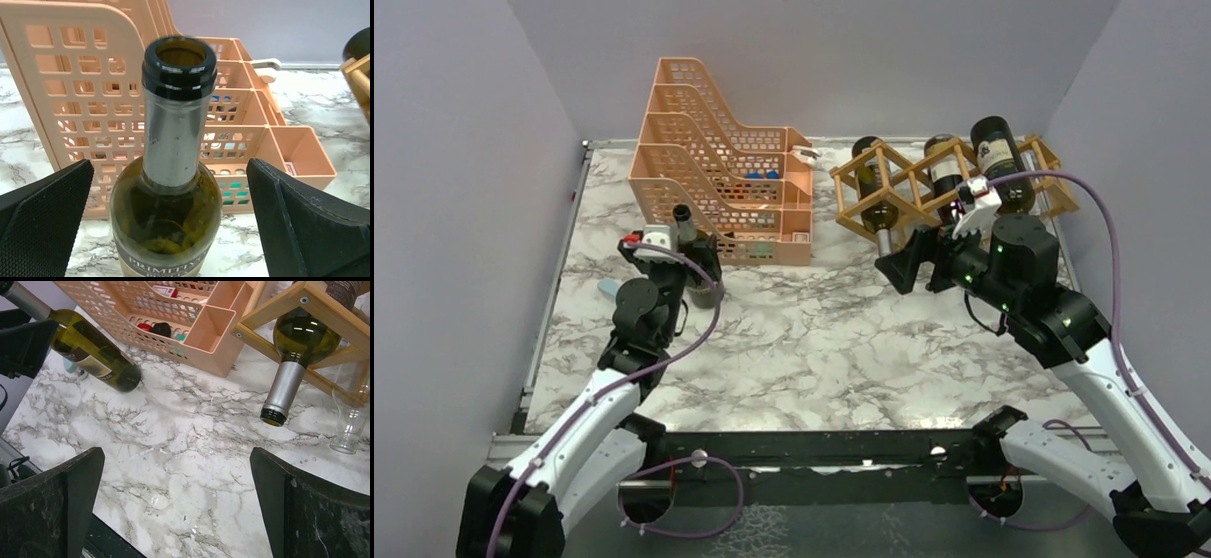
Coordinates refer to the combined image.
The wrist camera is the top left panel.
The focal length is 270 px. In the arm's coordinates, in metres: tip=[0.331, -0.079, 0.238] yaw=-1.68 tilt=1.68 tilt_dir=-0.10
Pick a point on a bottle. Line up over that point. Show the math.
Bottle: at (173, 120)
Going straight down, the gripper lands at: (169, 165)
Offset right in the picture ~ 0.000 m
Offset up in the picture ~ -0.015 m (measured parallel to the ground, though from here the point appears above the landing spot)
Picture right, in the arm's axes = (cos(yaw), sin(yaw)) = (cos(-1.68), sin(-1.68)) = (-0.109, -0.994)
Picture up, in the arm's axes = (-sin(yaw), cos(yaw)) = (0.994, -0.109)
Move = offset right * picture right + offset up * picture up = 0.000 * (-0.109, -0.994) + (-0.015) * (0.994, -0.109) = (-0.015, 0.002) m
New position = tip + move = (0.331, -0.079) + (-0.015, 0.002) = (0.316, -0.077) m
Length of the move = sqrt((-0.015)**2 + 0.002**2) = 0.015 m
Already lined up (within 0.02 m)? 0.015 < 0.02, so yes
